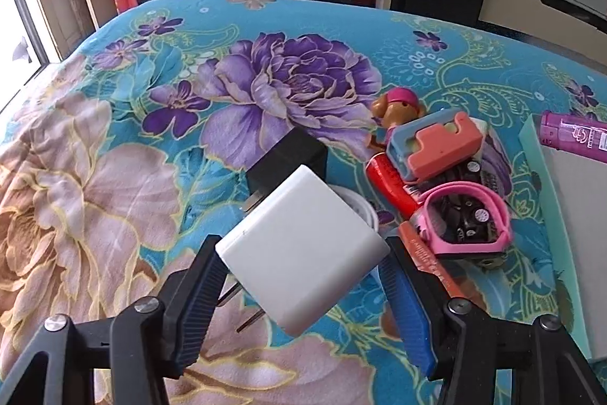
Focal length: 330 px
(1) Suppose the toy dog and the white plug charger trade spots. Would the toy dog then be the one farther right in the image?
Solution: No.
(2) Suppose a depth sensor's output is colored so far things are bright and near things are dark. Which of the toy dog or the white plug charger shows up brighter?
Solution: The toy dog.
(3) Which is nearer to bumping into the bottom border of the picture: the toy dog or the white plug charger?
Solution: The white plug charger.
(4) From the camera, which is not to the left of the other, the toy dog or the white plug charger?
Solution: The toy dog.
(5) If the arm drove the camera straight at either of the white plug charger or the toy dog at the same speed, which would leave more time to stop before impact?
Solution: The toy dog.
